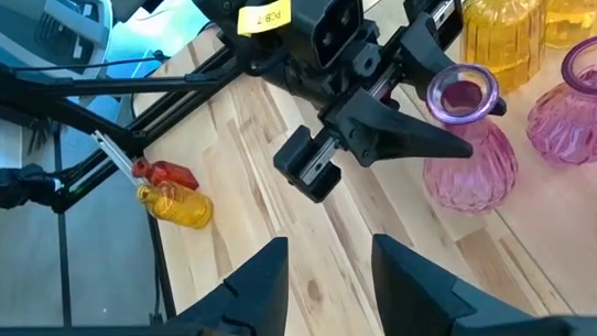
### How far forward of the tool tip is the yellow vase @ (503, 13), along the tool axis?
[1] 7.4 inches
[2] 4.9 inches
1

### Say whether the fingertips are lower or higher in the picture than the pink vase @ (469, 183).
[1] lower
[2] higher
1

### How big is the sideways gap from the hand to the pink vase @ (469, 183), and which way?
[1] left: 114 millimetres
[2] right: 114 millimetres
2

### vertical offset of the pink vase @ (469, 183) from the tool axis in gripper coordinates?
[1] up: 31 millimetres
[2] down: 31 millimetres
2

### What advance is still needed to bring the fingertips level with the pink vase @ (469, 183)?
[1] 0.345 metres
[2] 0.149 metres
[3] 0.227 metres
2

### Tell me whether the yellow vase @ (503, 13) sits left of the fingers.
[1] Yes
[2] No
2

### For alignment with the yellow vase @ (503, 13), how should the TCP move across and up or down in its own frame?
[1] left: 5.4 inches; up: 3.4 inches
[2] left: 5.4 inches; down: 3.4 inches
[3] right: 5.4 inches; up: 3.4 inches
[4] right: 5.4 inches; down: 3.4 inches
3

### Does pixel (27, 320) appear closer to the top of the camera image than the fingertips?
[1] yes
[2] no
2

